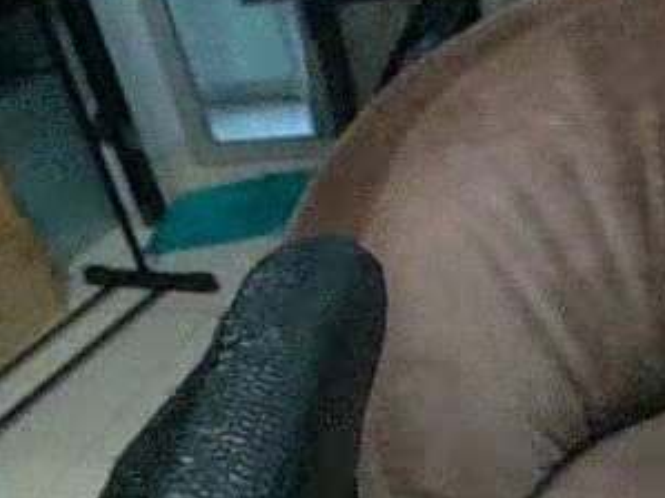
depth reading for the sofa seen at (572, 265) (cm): 71
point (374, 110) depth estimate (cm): 74
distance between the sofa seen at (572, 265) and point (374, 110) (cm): 20
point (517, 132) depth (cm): 71
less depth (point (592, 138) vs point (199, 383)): point (199, 383)
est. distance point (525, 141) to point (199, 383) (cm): 66
